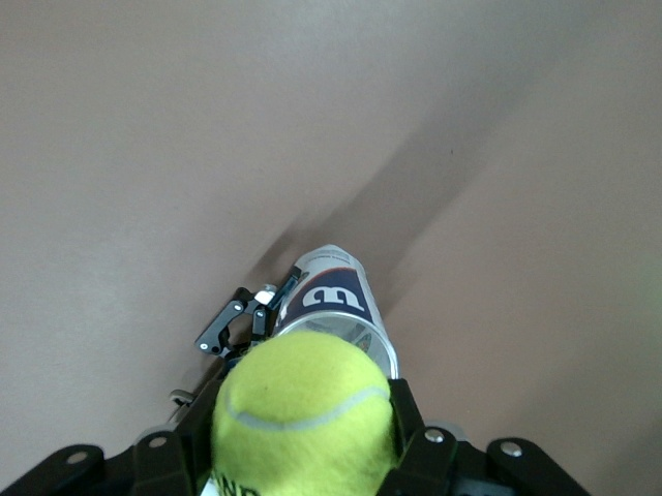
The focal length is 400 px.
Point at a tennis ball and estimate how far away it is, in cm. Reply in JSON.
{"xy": [302, 428], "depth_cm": 11.2}
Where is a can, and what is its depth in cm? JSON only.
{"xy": [332, 300], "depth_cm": 22.5}
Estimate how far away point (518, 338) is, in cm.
46.8
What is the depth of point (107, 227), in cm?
38.3
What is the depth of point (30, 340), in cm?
41.3
